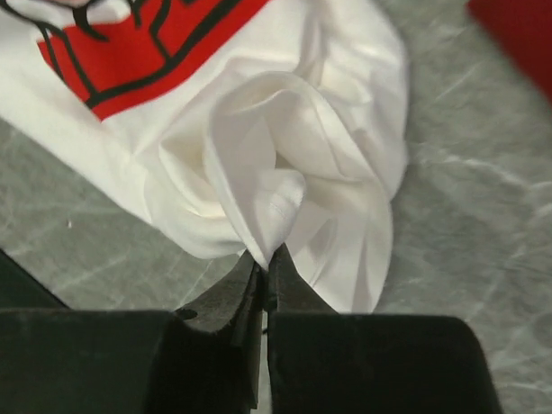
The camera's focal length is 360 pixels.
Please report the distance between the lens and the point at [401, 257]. 238 mm
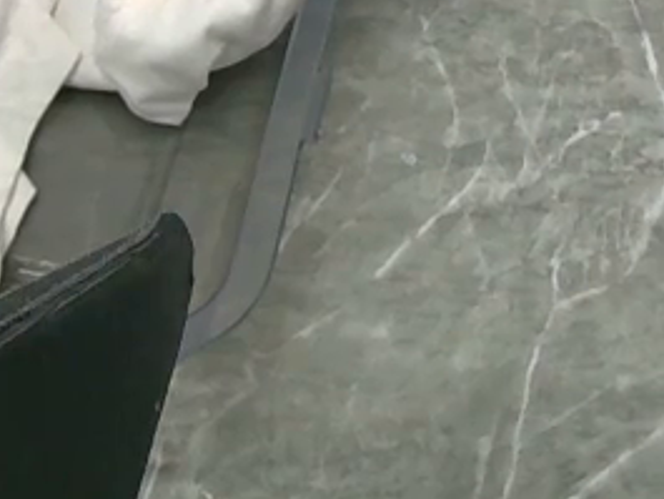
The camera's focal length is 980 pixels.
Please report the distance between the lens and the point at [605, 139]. 498 mm
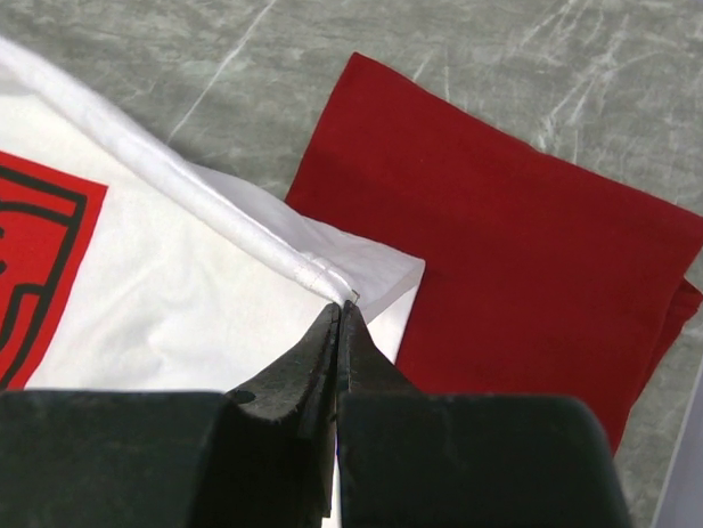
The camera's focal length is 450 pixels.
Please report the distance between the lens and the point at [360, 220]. 268 mm
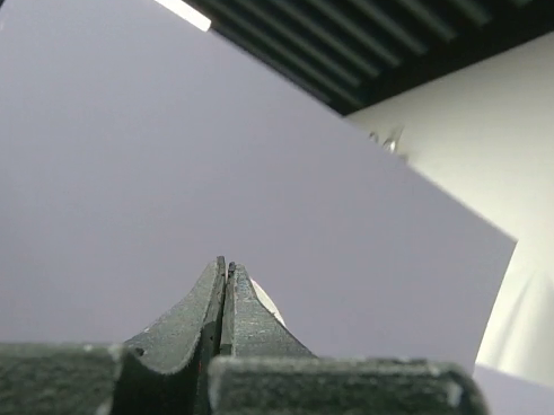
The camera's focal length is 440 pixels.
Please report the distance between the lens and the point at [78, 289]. 758 mm
